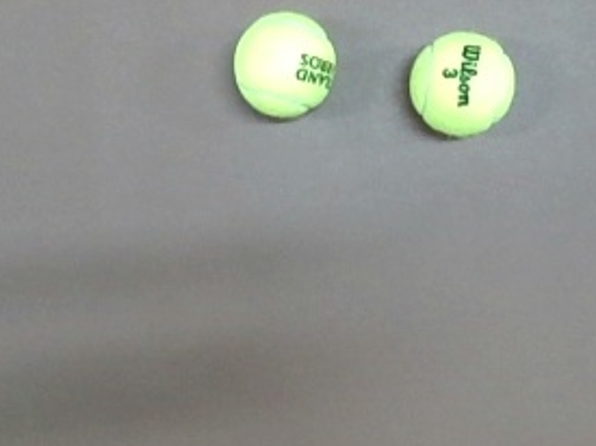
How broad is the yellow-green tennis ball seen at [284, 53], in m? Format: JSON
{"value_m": 0.066}
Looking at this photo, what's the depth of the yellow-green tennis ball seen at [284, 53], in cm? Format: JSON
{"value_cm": 53.4}
